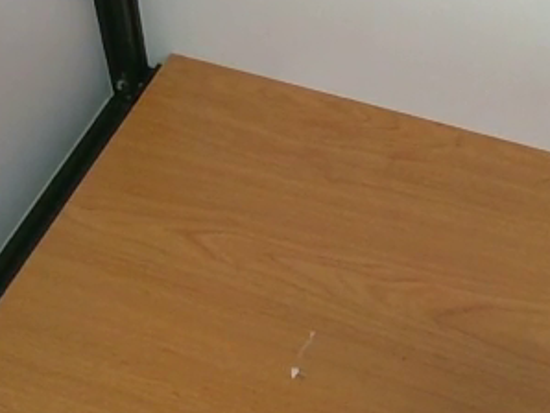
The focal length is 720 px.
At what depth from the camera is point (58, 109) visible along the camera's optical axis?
0.66 m

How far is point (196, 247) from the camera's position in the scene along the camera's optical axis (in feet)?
1.88

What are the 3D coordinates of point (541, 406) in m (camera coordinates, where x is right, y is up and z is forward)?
(0.187, -0.140, 0.492)

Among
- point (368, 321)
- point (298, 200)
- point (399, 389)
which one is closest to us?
point (399, 389)

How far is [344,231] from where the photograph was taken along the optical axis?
58.5 cm

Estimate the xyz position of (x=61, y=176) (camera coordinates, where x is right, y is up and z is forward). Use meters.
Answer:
(-0.193, 0.028, 0.673)

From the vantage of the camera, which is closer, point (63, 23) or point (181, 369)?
point (181, 369)

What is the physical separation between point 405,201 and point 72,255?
0.888 feet

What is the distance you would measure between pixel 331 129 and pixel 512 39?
175mm

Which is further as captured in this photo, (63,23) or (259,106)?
(259,106)

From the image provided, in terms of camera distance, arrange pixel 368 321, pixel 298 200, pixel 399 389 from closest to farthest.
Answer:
pixel 399 389 → pixel 368 321 → pixel 298 200

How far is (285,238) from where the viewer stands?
57.9 centimetres

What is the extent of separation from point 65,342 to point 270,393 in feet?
0.49

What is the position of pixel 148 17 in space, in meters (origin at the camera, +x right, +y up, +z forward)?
(-0.118, 0.179, 0.692)

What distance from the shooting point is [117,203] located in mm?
597

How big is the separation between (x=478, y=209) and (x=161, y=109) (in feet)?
0.97

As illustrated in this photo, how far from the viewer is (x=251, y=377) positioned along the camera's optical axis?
0.50 meters

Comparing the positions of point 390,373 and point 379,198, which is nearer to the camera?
point 390,373

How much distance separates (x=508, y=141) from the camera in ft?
2.14

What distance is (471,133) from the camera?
65.8 centimetres

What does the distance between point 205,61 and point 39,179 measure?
0.628 ft

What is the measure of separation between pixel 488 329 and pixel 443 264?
6.3cm

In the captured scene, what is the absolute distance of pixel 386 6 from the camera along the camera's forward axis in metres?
0.59
